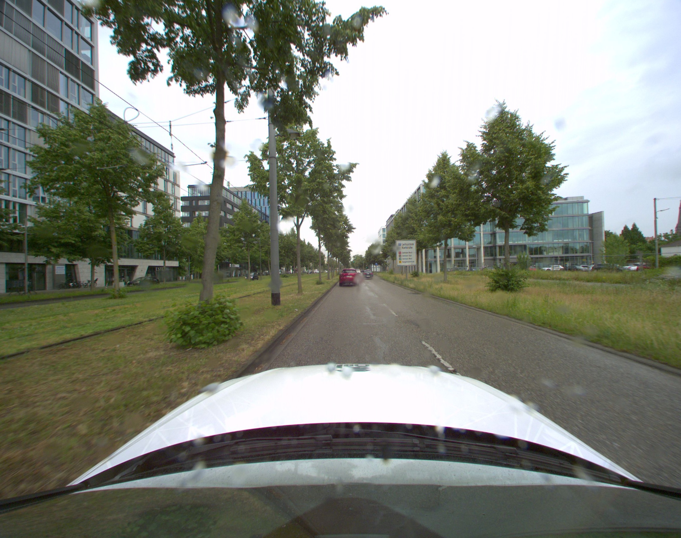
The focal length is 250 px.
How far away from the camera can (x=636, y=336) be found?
4714 millimetres

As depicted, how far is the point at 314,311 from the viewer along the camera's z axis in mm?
9397

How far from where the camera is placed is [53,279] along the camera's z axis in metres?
33.0

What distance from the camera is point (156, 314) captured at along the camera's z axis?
877cm

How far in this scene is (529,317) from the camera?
701 cm

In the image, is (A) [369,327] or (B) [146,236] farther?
(B) [146,236]

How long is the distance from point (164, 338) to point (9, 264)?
1669 inches

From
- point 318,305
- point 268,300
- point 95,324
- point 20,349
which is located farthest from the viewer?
point 268,300

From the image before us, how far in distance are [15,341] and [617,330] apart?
41.1 feet

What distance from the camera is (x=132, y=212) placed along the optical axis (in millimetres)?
17411

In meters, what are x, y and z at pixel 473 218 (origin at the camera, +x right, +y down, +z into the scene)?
(7.83, -2.94, 15.56)

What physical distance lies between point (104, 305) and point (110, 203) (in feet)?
21.2

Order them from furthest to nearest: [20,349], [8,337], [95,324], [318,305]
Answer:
1. [318,305]
2. [95,324]
3. [8,337]
4. [20,349]

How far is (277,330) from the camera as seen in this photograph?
5839 millimetres

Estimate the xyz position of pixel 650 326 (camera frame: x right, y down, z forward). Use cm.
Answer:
(582, 110, 485)

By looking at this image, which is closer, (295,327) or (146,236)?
(295,327)

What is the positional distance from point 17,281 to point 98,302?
30.5 meters

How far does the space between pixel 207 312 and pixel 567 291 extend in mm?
16524

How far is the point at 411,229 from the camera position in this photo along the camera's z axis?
109 feet

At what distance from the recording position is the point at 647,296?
9.78m

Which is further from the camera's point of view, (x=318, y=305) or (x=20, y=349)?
(x=318, y=305)

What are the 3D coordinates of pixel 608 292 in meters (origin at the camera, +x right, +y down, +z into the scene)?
(12.42, 1.16, 12.01)

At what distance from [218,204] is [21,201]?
41845mm
